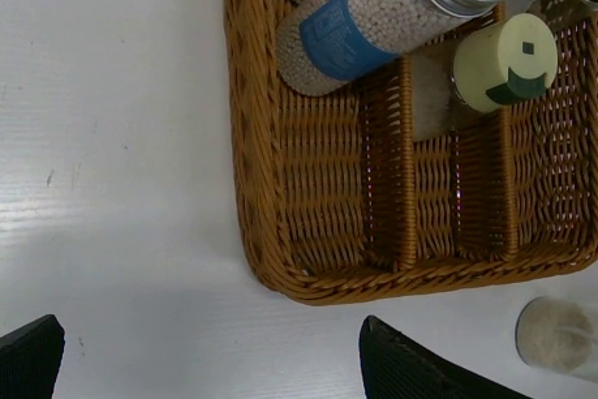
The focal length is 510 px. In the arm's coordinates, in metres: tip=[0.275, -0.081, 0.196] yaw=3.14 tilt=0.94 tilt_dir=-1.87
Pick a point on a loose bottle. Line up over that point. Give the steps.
Loose bottle: at (573, 337)
Where the gripper would land: (112, 290)
Offset right in the picture ≈ 0.351 m
Offset up in the picture ≈ -0.038 m
Picture right, in the arm's axes = (cos(yaw), sin(yaw)) = (cos(3.14), sin(3.14)) = (-1.000, 0.002)
Picture up, in the arm's axes = (-sin(yaw), cos(yaw)) = (-0.002, -1.000)
Move = offset right × picture right + offset up × picture up = 0.351 × (-1.000, 0.002) + (-0.038) × (-0.002, -1.000) = (-0.351, 0.039) m
New position = tip + move = (0.275, -0.081) + (-0.351, 0.039) = (-0.076, -0.042) m
Distance to move = √((-0.351)² + 0.039²) = 0.353 m
Already lined up (within 0.02 m)? 0.353 ≥ 0.02, so no
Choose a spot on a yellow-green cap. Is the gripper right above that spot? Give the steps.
Yellow-green cap: at (504, 61)
Where the gripper would land: (112, 290)
Offset right in the picture ≈ 0.194 m
Offset up in the picture ≈ 0.129 m
Picture right, in the arm's axes = (cos(yaw), sin(yaw)) = (cos(3.14), sin(3.14)) = (-1.000, 0.002)
Picture up, in the arm's axes = (-sin(yaw), cos(yaw)) = (-0.002, -1.000)
Move = offset right × picture right + offset up × picture up = 0.194 × (-1.000, 0.002) + 0.129 × (-0.002, -1.000) = (-0.194, -0.129) m
New position = tip + move = (0.275, -0.081) + (-0.194, -0.129) = (0.081, -0.210) m
Distance to move = √((-0.194)² + (-0.129)²) = 0.233 m
Lined up (within 0.02 m)? 0.233 ≥ 0.02, so no
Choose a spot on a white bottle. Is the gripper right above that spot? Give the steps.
White bottle: at (371, 14)
Where the gripper would land: (112, 290)
Offset right in the picture ≈ 0.110 m
Offset up in the picture ≈ 0.142 m
Picture right, in the arm's axes = (cos(yaw), sin(yaw)) = (cos(3.14), sin(3.14)) = (-1.000, 0.002)
Picture up, in the arm's axes = (-sin(yaw), cos(yaw)) = (-0.002, -1.000)
Move = offset right × picture right + offset up × picture up = 0.110 × (-1.000, 0.002) + 0.142 × (-0.002, -1.000) = (-0.110, -0.142) m
New position = tip + move = (0.275, -0.081) + (-0.110, -0.142) = (0.165, -0.223) m
Distance to move = √((-0.110)² + (-0.142)²) = 0.180 m
Lined up (within 0.02 m)? 0.180 ≥ 0.02, so no
